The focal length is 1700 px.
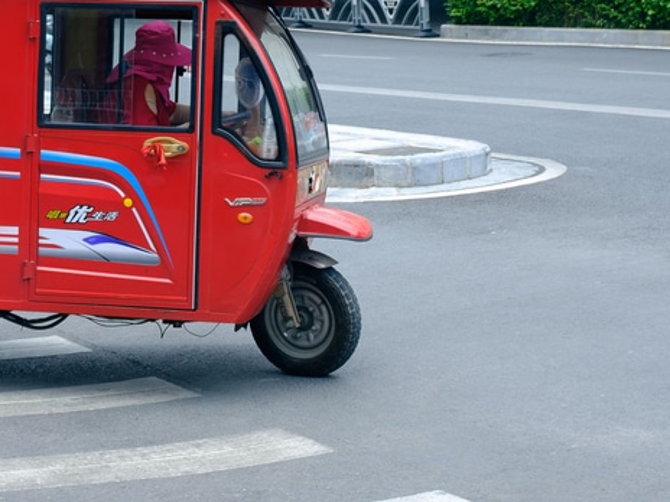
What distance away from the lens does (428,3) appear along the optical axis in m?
36.0

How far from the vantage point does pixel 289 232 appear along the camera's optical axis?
29.1 feet

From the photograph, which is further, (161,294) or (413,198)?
(413,198)

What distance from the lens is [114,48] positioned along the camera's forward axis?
29.0 feet

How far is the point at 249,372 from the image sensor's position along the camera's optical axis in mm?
9463

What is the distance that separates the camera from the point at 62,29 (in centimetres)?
884

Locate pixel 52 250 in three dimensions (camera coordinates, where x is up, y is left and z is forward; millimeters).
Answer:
(3, 1490, 8937)

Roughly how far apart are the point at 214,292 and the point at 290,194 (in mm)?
647

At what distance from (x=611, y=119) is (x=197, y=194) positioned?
38.6ft

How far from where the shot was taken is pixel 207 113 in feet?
28.8

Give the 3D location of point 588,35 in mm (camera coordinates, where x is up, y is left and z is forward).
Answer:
(4012, -4695, 31823)

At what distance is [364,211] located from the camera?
14741 millimetres

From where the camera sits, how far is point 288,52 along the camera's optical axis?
935cm

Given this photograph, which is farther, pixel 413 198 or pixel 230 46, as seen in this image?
pixel 413 198

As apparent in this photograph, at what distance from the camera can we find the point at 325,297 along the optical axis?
30.3 ft

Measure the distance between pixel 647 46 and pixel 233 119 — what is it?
2287 cm

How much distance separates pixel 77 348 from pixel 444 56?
20713mm

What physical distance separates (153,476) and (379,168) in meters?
8.66

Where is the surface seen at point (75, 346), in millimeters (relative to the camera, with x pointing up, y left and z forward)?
(-579, 1563, 10234)

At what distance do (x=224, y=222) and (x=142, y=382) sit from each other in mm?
1074
